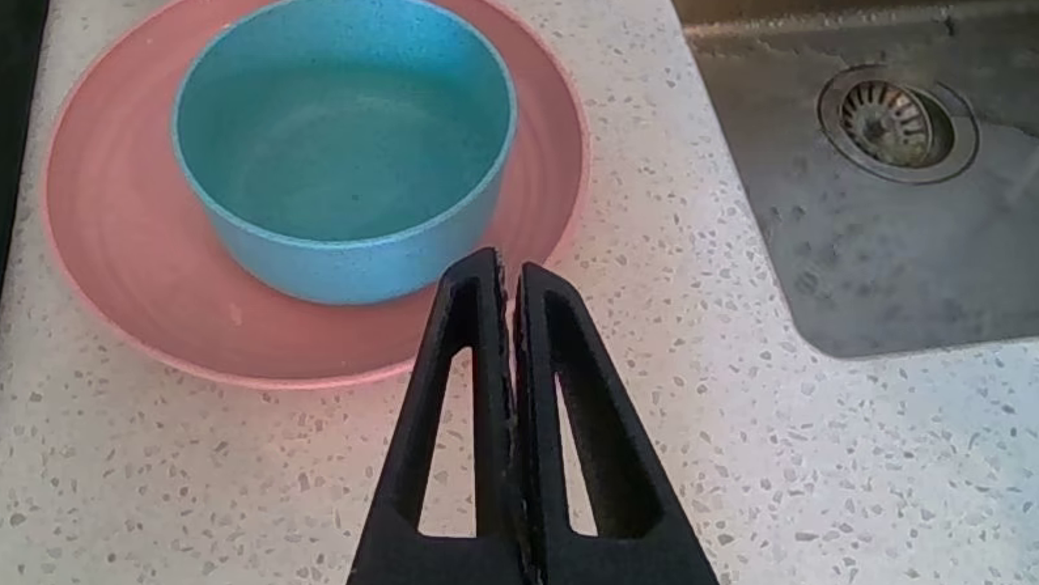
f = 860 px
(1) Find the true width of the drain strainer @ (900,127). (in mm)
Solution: about 109 mm
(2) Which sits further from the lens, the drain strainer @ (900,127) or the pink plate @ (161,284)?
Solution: the drain strainer
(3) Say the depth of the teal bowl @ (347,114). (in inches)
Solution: about 12.4 in
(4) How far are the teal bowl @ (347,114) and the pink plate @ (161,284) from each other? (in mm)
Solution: about 94 mm
